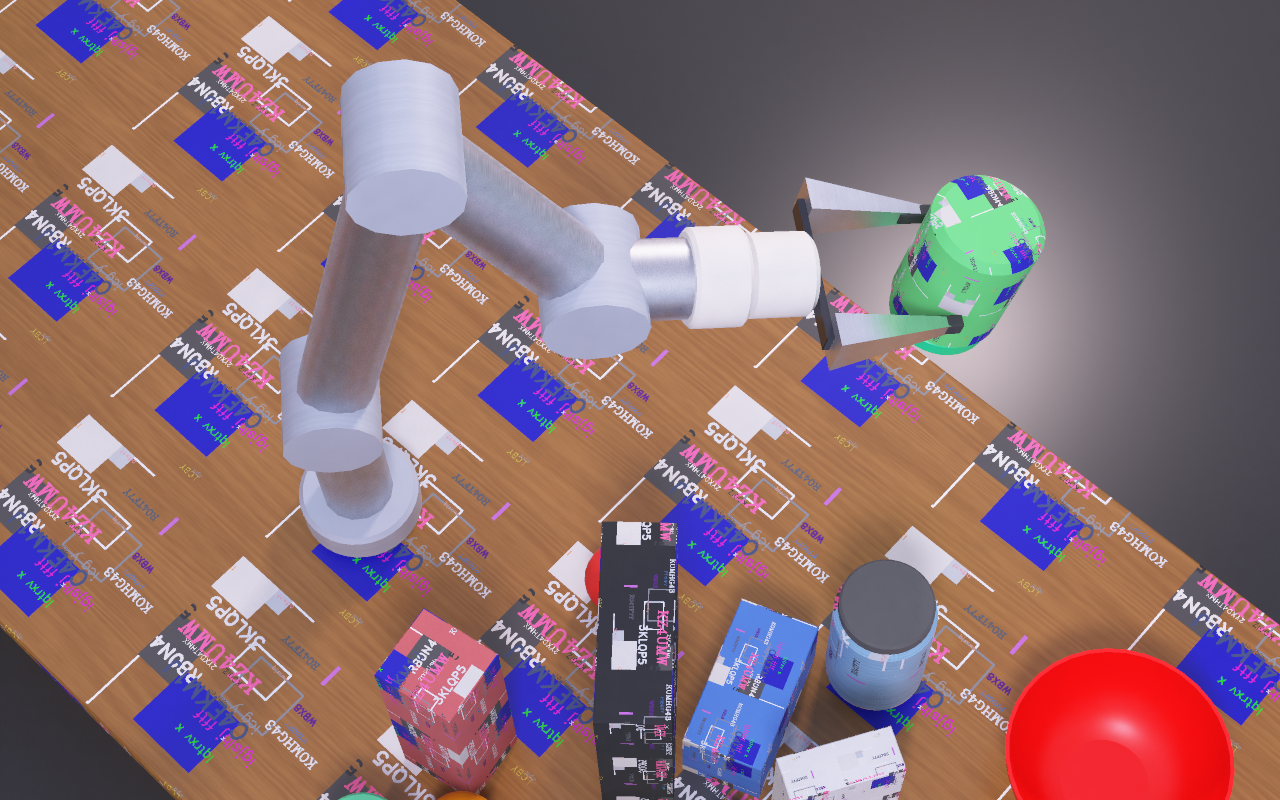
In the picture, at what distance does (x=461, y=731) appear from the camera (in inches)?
63.81

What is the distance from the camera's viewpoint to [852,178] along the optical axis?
9.188 feet

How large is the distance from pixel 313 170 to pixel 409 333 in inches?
7.97

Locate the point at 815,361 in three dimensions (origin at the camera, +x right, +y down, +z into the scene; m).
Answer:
(0.157, -0.034, 1.937)

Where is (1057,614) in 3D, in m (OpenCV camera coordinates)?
(0.351, 0.180, 1.822)

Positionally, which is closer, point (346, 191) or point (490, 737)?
point (346, 191)

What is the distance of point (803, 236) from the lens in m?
1.581

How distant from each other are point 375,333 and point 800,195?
336 mm

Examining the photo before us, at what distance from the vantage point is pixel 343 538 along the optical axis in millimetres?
1830

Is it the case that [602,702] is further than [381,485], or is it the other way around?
[381,485]

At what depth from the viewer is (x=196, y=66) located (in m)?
2.099

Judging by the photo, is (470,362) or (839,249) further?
(839,249)

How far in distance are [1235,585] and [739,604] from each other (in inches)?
39.12

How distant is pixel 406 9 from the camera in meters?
2.126

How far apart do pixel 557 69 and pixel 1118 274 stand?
783mm

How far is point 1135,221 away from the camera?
9.062ft

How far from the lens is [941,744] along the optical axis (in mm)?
1772
